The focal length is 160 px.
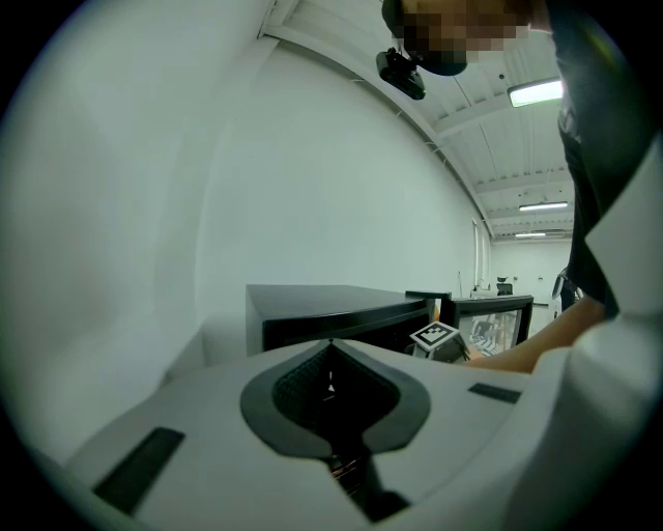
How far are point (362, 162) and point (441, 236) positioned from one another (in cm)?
123.8

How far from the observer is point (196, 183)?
1.389ft

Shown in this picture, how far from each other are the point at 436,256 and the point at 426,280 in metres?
0.33

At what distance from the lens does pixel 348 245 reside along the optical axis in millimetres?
819

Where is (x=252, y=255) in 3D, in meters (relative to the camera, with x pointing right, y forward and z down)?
(-0.309, 0.565, -0.036)

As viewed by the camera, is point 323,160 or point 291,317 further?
point 323,160

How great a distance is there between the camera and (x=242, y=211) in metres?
0.54

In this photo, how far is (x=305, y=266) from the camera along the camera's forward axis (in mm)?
688

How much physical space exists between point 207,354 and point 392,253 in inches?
44.31

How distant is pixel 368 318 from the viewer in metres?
0.21

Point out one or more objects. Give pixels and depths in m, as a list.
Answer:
- appliance (332, 312): 0.179 m

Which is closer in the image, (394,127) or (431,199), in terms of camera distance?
(394,127)

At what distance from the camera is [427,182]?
1369 mm

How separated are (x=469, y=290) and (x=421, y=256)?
2073 mm

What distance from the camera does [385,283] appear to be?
0.98 metres

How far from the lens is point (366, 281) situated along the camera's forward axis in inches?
35.01

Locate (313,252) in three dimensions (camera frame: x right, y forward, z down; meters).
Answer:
(-0.086, 0.710, -0.057)
